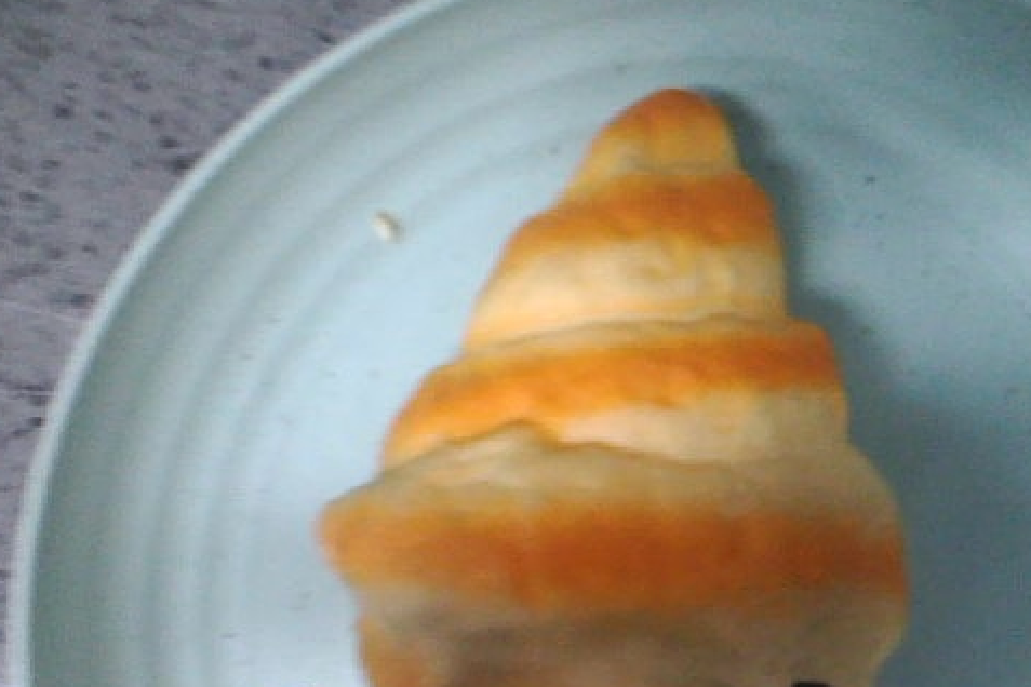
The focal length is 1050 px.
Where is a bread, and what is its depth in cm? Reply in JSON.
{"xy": [623, 530], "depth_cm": 13.0}
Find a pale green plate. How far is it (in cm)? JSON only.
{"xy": [1016, 217], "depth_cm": 16.9}
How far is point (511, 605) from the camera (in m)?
0.129
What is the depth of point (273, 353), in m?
0.174
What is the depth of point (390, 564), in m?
0.138
